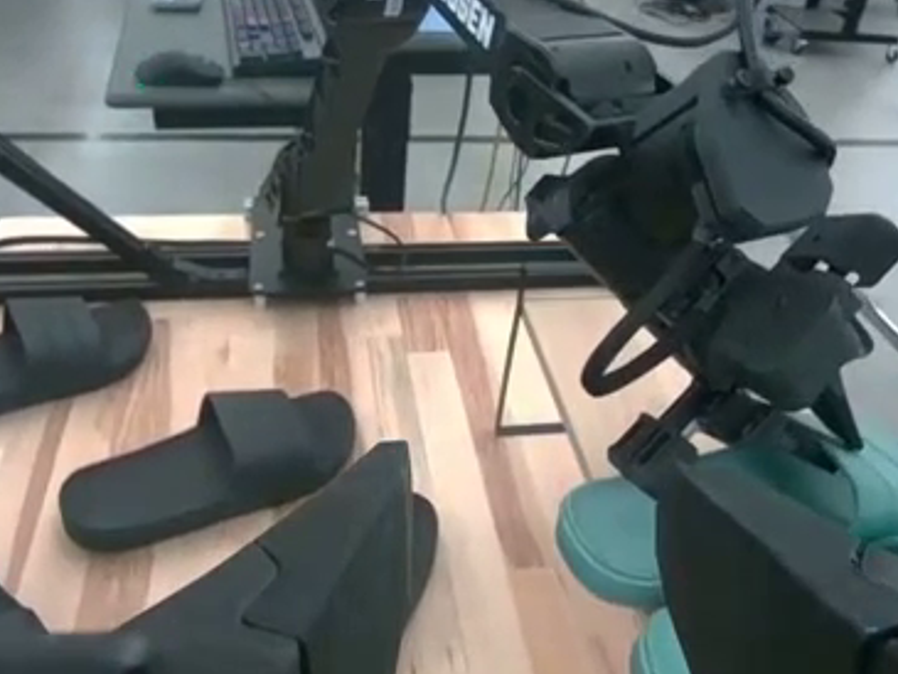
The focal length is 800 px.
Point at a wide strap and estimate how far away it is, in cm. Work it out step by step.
Position in the image: (266, 436)
Edge pixels: (220, 435), (309, 431)
Size in the image = √((309 − 220)² + (435 − 431)²) = 89 px
Actual size ≈ 7.0 cm
Distance = focal length × actual size / size in the image = 800 × 7.0 / 89 = 62.9 cm
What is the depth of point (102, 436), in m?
0.688
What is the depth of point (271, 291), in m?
0.847
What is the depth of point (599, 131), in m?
0.371
